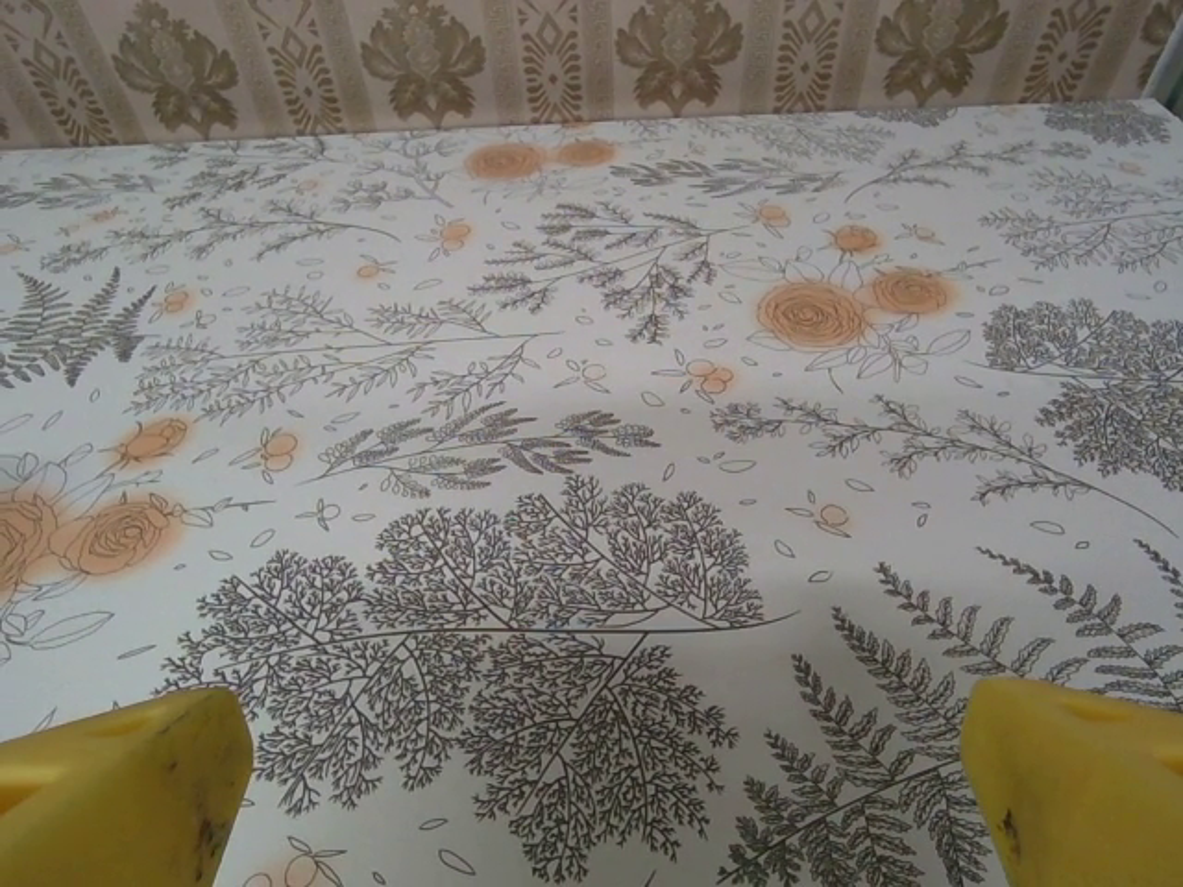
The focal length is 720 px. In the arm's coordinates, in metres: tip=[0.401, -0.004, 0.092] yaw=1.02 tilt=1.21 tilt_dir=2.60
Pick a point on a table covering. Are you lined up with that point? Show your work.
Table covering: at (601, 485)
Spot straight below the gripper: (622, 874)
Error right in the image ≈ -0.002 m
Error up in the image ≈ 0.104 m
Image right, in the arm's axes = (cos(yaw), sin(yaw)) = (cos(1.02), sin(1.02)) = (0.523, 0.852)
Image up, in the arm's axes = (-sin(yaw), cos(yaw)) = (-0.852, 0.523)
Move = error right × image right + error up × image up = -0.002 × (0.523, 0.852) + 0.104 × (-0.852, 0.523) = (-0.090, 0.053) m
Target = tip + move = (0.401, -0.004) + (-0.090, 0.053) = (0.311, 0.049) m
Distance to move = √((-0.090)² + 0.053²) = 0.104 m
Lined up (within 0.02 m)? 0.104 ≥ 0.02, so no
